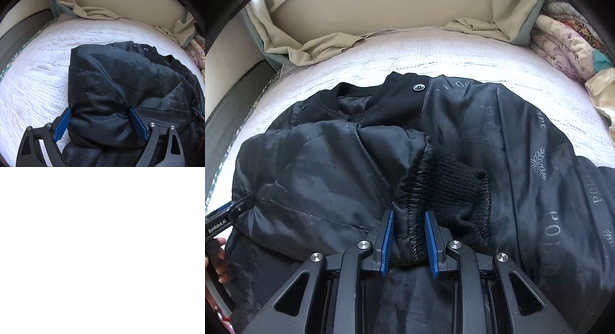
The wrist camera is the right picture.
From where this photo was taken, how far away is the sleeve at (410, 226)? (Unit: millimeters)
Approximately 94 millimeters.
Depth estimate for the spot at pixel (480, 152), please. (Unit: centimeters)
Approximately 11.3 centimeters.
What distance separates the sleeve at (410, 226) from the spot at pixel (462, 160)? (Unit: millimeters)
Approximately 68 millimeters.
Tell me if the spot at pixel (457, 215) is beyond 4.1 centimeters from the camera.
Yes.
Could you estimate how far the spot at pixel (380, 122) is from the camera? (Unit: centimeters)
Approximately 16.6 centimeters.
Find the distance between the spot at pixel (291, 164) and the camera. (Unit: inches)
Approximately 5.1 inches.
